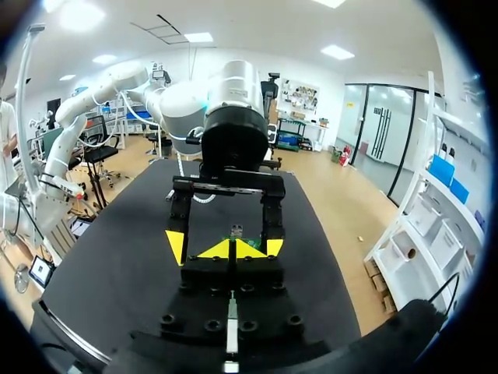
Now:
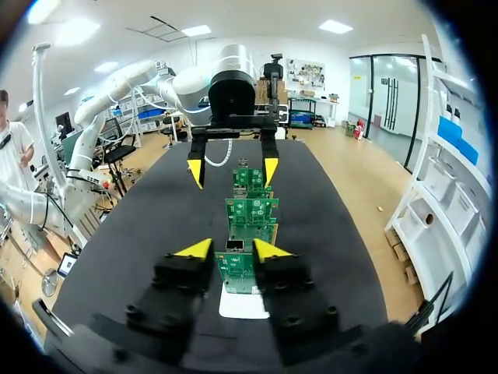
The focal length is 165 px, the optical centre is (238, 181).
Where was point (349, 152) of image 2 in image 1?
[333, 179]
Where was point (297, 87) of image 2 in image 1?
[288, 108]
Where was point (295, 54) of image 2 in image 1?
[292, 75]
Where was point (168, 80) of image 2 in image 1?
[157, 91]
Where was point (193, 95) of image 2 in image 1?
[181, 119]
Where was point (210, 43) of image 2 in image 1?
[210, 52]
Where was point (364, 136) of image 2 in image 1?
[349, 163]
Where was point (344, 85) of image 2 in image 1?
[336, 110]
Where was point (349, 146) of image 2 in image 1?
[334, 173]
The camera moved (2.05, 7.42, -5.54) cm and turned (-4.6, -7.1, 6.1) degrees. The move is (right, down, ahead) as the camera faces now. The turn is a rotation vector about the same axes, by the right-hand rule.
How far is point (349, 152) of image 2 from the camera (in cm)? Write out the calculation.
In image 1: (333, 179)
Lens distortion: too large to triangulate
Estimated depth ≈ 243.7 cm
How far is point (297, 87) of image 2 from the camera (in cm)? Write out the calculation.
In image 1: (288, 108)
Lens distortion: too large to triangulate
Estimated depth ≈ 345.1 cm
